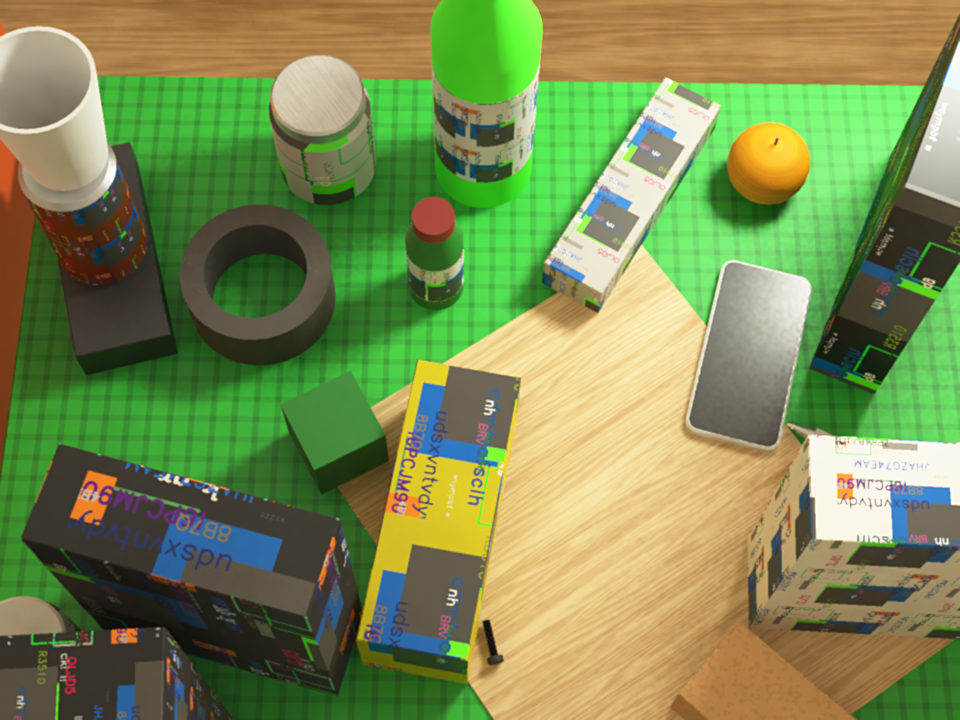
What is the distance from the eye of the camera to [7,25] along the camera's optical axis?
2205 mm

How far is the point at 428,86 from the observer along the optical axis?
1269 mm

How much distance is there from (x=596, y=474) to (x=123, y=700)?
0.449 m

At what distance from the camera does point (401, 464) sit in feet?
3.481

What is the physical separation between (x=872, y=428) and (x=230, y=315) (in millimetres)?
477

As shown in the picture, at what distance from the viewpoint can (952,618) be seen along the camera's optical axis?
104.2 cm

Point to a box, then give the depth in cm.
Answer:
[440, 522], 104.5 cm

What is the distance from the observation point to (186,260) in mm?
1152

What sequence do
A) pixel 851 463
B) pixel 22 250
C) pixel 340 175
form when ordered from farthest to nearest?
1. pixel 22 250
2. pixel 340 175
3. pixel 851 463

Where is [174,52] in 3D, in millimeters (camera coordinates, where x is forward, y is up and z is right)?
(2190, 429, -426)

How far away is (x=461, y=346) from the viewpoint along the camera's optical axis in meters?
1.180

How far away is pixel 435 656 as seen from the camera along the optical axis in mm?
1016

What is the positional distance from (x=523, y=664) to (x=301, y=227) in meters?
0.358

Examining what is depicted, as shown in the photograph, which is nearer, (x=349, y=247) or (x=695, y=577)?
(x=695, y=577)

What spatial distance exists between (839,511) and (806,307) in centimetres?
31.0

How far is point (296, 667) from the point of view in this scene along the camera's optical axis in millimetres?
1017

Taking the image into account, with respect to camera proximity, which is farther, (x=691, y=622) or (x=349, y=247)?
(x=349, y=247)

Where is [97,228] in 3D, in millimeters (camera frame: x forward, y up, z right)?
(1079, 90, -263)
